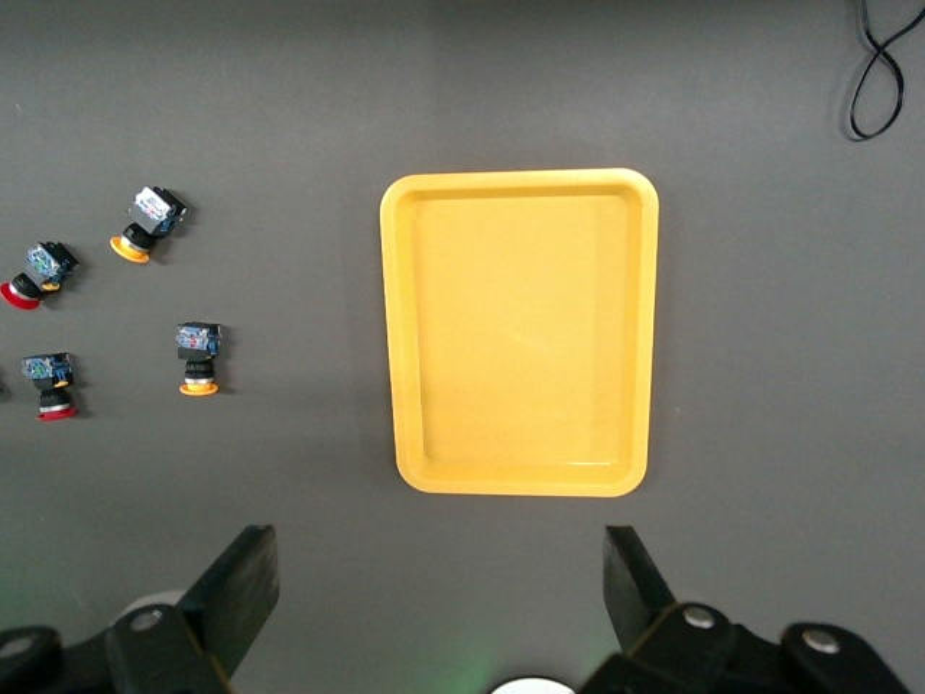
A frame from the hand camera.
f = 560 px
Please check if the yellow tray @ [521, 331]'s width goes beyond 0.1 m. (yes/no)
Yes
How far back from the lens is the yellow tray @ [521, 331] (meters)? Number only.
0.587
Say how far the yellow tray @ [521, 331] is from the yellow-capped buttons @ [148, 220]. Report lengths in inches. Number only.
16.0
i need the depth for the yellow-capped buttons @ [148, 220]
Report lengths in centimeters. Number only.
57.9
